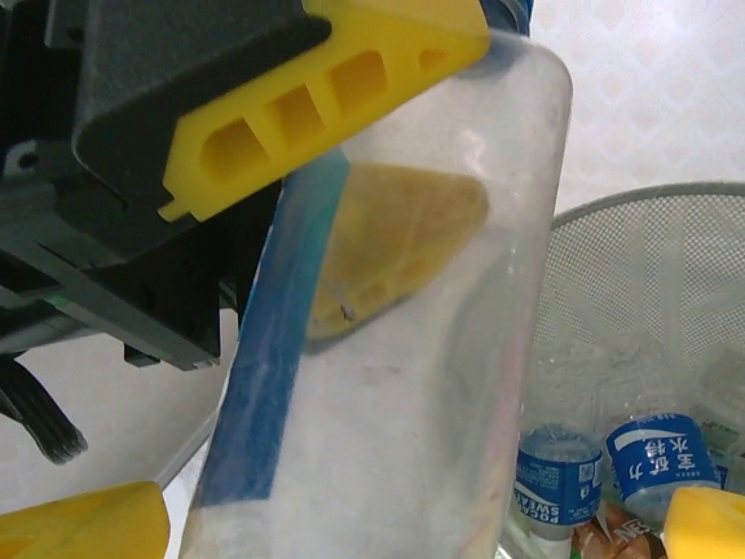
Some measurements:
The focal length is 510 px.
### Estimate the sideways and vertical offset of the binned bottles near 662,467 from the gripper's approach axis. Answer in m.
right by 0.155; down by 0.150

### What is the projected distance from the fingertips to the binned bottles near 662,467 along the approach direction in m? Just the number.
0.183

